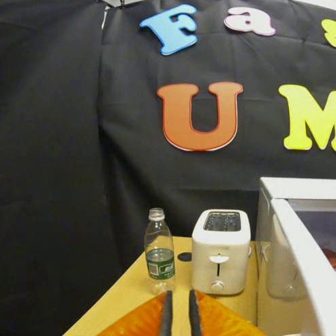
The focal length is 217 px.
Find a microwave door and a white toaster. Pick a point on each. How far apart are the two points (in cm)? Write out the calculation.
Microwave door: pixel (316, 283), depth ≈ 11.9 cm
White toaster: pixel (221, 250), depth ≈ 39.3 cm
Offset in the image plane ≈ 5.2 cm
Depth offset = 39.3 - 11.9 = 27.4 cm
Straight-line distance = sqrt(offset in the image plane^2 + depth offset^2) = sqrt(5.2^2 + 27.4^2) = 27.9 cm
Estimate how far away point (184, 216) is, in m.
0.765
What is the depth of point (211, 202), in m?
0.746
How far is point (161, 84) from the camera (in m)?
0.702
